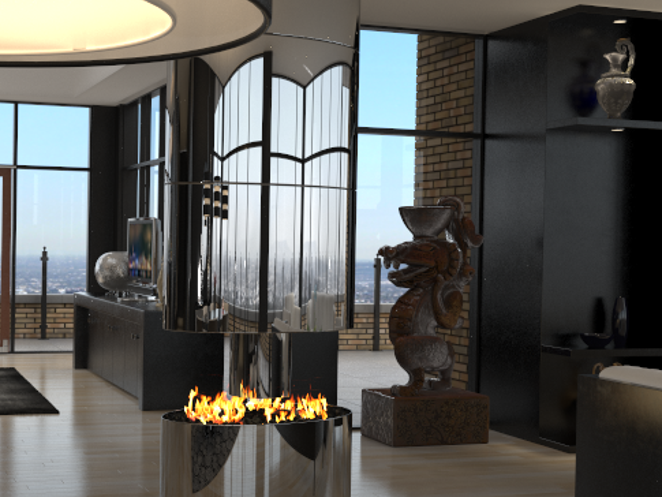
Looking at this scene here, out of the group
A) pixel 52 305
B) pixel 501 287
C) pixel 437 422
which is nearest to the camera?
pixel 437 422

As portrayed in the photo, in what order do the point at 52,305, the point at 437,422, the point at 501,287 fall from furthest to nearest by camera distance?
the point at 52,305
the point at 501,287
the point at 437,422

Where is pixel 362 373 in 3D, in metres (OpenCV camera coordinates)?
(0.21, 0.85, 8.23)

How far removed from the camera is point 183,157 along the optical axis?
4.77 m

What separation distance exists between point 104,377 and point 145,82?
2.80 m

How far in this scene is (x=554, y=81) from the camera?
25.5 feet

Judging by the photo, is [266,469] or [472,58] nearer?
[266,469]

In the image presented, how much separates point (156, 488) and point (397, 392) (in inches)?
79.2

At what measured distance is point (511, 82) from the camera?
8150mm

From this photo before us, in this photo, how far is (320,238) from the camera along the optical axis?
4918 mm

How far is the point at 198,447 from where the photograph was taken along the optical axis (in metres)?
4.75

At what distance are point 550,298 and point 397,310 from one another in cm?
98

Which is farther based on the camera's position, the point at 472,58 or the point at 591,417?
the point at 472,58

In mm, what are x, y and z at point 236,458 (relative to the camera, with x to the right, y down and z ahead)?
(-374, 830, 4749)

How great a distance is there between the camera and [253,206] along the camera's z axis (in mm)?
4757

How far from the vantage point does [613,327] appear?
7.80 meters

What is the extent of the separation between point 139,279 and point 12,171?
3.42 m

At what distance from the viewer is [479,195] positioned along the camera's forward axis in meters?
8.48

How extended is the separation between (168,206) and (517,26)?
13.0 feet

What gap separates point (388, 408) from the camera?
7.55 m

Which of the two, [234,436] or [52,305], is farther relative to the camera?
[52,305]

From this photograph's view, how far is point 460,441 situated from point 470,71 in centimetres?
261

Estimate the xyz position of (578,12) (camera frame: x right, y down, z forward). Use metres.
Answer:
(1.50, -1.43, 7.45)
